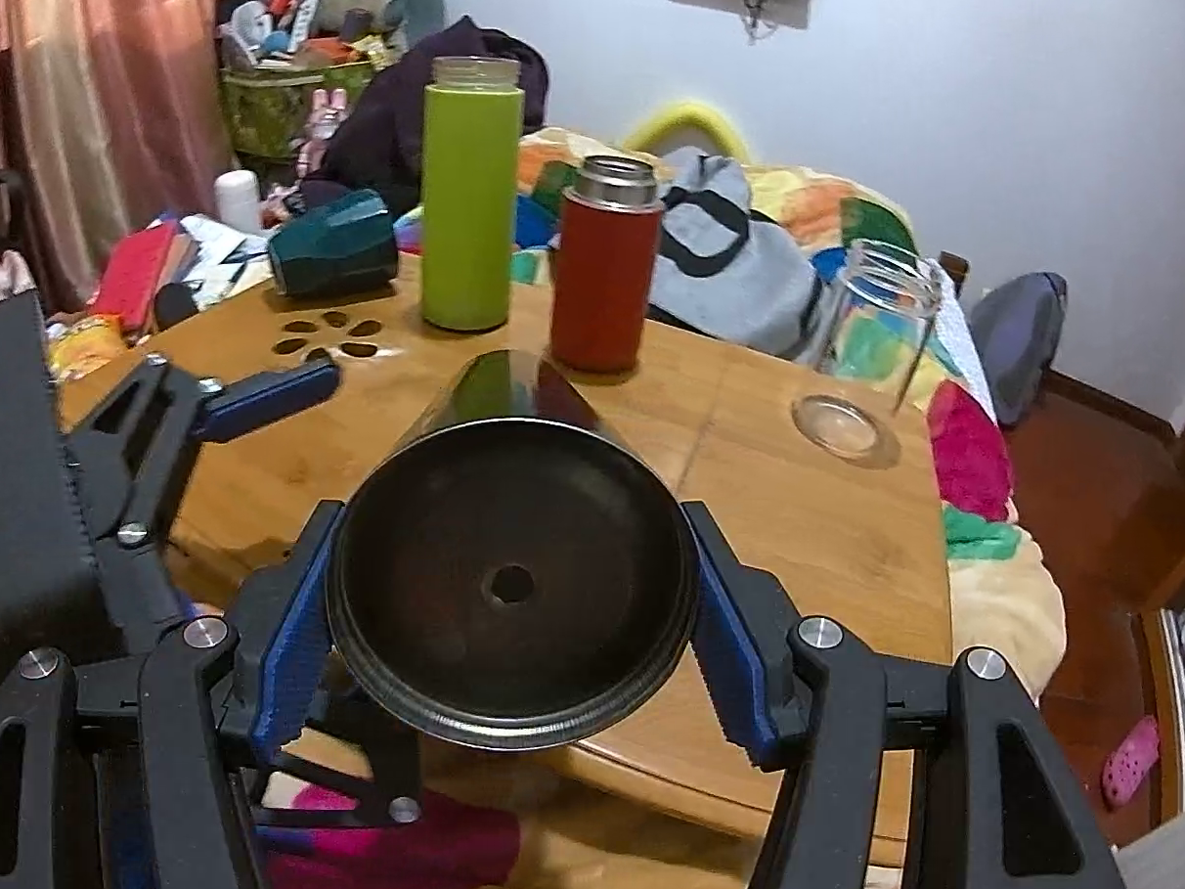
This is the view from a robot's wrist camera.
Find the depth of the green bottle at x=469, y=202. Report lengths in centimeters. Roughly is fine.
36 cm
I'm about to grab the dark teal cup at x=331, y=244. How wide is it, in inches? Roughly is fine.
4 in
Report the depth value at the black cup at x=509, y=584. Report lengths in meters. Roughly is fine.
0.11 m
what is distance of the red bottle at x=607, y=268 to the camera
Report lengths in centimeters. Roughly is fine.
34 cm
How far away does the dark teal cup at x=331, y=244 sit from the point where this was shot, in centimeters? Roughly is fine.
41 cm
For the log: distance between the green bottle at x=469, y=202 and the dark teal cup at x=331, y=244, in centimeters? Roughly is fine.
11 cm
